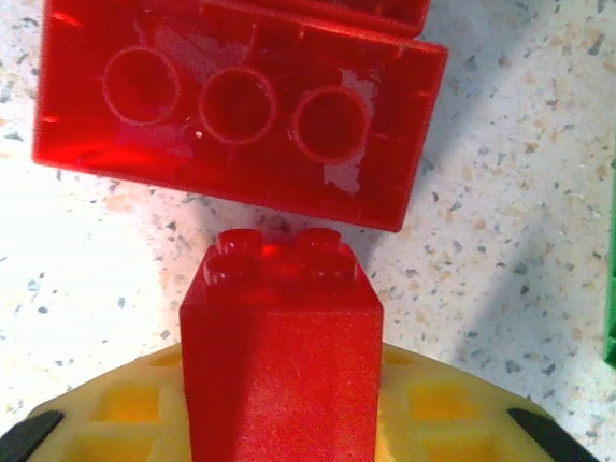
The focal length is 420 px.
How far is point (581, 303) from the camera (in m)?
0.104
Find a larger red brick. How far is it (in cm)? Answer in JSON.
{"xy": [238, 107], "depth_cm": 7.1}
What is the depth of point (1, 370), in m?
0.103
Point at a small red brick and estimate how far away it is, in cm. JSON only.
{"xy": [281, 313], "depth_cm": 6.4}
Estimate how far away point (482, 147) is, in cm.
9.4
